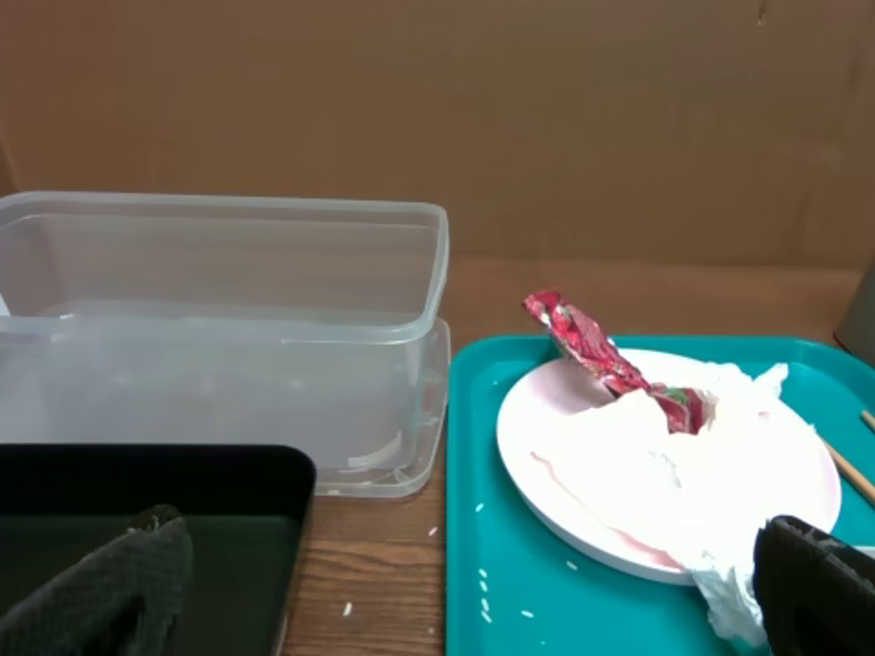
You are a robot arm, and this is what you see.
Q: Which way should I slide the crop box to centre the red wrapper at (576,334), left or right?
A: right
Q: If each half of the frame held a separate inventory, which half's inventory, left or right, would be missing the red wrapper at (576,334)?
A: left
